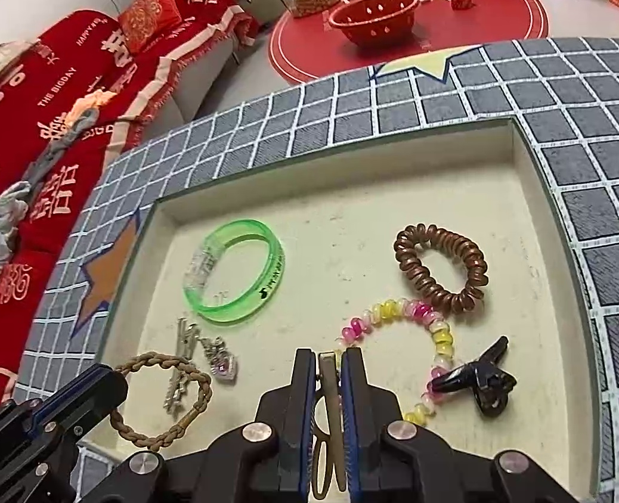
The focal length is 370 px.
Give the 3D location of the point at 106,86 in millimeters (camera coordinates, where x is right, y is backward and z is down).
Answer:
(-998, -1471, -816)

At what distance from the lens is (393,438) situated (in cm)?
7.4

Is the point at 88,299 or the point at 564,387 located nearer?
the point at 564,387

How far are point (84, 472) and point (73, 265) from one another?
25.8 centimetres

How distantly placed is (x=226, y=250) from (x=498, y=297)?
7.40 inches

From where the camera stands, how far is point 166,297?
0.889 feet

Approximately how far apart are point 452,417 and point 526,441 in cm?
3.8

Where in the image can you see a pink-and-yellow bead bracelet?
(395, 321)

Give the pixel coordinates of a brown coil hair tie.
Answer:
[439, 267]

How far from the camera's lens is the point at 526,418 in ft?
0.43

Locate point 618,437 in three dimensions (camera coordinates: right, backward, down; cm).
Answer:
(13.9, -10.5, 8.2)

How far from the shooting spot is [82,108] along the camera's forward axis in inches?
45.95

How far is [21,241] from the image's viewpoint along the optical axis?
2.774ft

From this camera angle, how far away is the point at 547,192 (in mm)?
156

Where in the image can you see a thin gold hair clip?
(329,434)

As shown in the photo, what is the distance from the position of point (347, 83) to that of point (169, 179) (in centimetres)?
21.7

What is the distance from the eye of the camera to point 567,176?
0.19m

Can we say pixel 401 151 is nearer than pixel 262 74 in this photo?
Yes

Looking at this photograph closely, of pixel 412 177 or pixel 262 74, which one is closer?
pixel 412 177

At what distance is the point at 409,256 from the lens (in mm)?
187
